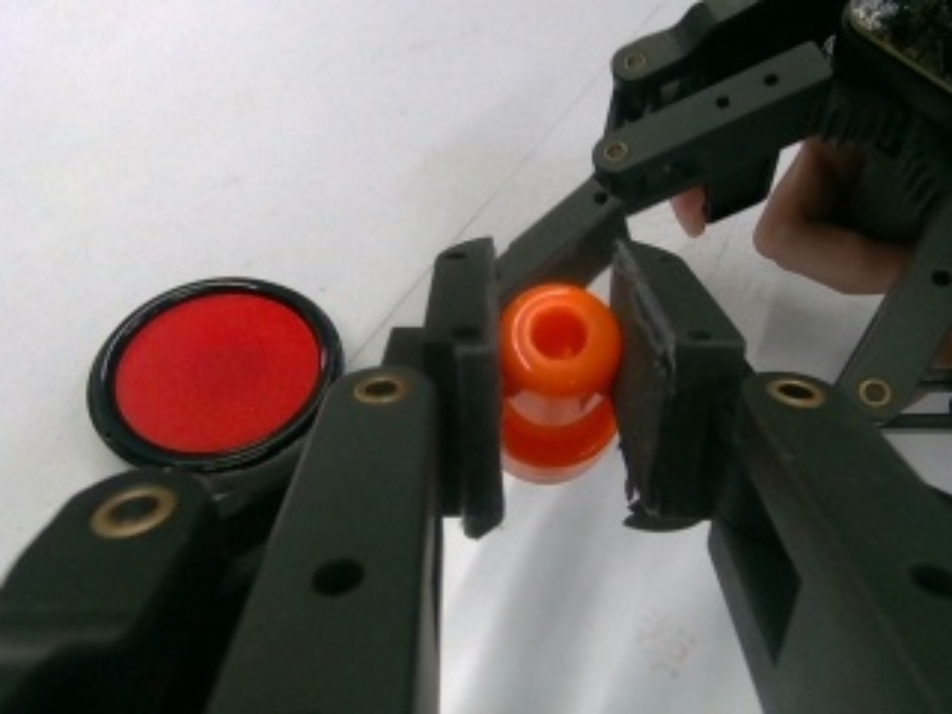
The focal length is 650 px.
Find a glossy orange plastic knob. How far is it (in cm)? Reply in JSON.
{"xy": [557, 325], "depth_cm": 10.6}
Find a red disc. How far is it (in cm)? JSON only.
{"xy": [218, 376], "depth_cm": 18.2}
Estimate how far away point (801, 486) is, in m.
0.063
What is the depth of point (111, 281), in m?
0.211
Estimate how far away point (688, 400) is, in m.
0.086
